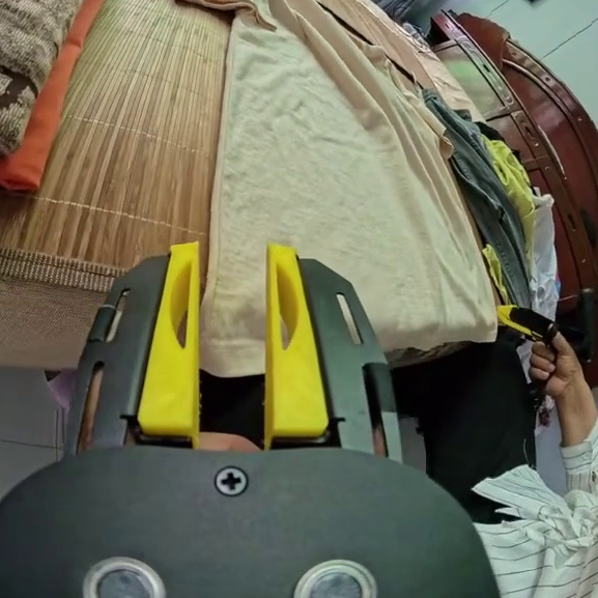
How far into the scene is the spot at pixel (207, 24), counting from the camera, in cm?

26.8 cm

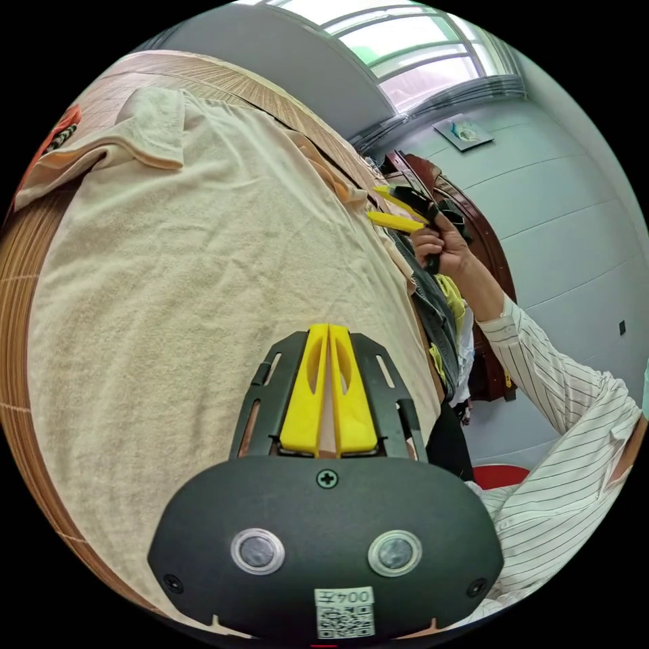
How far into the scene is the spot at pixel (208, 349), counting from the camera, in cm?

11.2 cm

